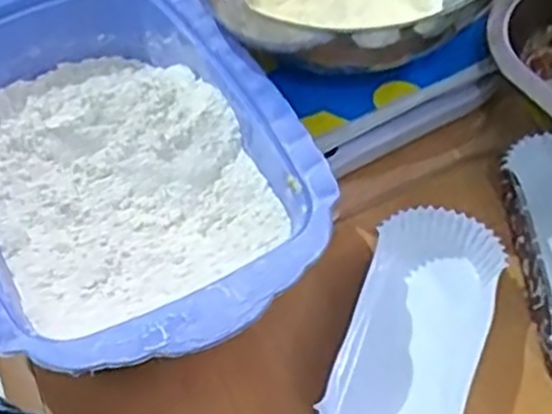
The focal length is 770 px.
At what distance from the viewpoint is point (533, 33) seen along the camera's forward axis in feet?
1.45

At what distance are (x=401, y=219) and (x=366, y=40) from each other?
0.09 metres

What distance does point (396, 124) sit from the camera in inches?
17.20

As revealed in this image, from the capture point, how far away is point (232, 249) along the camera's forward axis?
0.38 metres

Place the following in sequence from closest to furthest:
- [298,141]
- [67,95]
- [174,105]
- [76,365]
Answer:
[76,365], [298,141], [174,105], [67,95]

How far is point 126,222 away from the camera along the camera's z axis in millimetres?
404

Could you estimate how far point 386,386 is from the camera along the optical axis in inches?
14.47

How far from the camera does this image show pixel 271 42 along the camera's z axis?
1.284 feet

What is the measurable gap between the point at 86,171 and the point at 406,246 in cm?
17.9

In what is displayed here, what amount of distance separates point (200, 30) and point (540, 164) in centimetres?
19.8

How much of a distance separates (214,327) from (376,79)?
17.8 cm

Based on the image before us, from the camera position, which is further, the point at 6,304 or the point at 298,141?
the point at 298,141

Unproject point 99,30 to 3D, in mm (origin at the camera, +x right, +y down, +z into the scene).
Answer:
(-108, -107, 470)

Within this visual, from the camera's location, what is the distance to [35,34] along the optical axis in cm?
45.3

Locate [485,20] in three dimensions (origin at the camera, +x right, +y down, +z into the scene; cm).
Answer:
(10.8, -9.6, 41.5)

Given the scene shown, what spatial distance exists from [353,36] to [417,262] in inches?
4.80

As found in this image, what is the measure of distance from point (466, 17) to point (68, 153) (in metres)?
0.22

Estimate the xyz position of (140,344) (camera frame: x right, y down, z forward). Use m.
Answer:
(-0.054, 0.055, 0.300)

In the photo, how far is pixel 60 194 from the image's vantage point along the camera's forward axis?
411mm

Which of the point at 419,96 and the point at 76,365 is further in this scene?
the point at 419,96

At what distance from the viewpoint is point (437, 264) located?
412 millimetres

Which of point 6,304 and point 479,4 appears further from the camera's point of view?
point 479,4

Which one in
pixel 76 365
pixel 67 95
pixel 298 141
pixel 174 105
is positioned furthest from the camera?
pixel 67 95
